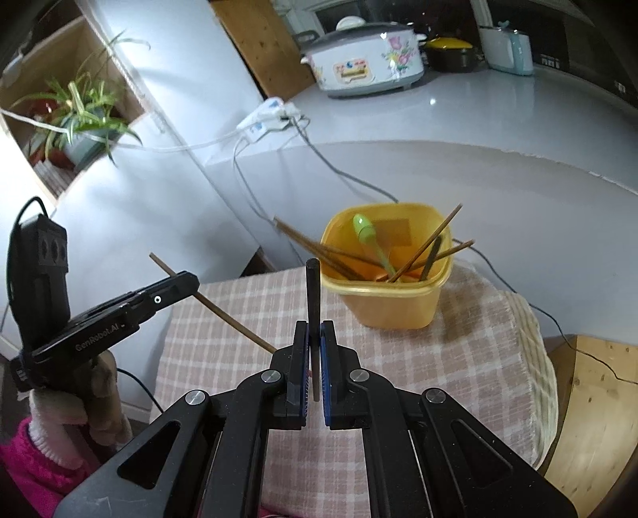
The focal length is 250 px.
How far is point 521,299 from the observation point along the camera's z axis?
0.874 feet

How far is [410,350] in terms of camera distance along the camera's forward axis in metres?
0.29

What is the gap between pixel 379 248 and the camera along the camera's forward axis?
0.31m

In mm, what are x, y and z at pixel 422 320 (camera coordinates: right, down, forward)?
(134, 69, 278)

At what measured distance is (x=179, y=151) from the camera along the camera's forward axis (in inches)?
18.27

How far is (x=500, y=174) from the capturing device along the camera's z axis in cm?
22.3

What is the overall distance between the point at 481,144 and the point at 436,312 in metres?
0.23

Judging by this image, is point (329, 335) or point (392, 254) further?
point (392, 254)

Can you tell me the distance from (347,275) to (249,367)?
0.743 ft

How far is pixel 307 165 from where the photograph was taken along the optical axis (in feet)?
1.27

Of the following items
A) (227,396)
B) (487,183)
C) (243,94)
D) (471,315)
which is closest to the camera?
(227,396)

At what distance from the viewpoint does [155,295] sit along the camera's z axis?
14.7 cm

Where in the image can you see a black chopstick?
(312, 295)

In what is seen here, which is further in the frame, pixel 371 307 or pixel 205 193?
pixel 205 193

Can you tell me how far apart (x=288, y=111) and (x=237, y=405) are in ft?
1.65

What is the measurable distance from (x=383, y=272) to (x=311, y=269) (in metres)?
0.23

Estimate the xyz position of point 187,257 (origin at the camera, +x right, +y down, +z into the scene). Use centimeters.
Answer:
(-31.4, -1.9, 55.0)

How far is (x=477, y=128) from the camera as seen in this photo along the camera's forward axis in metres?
0.23
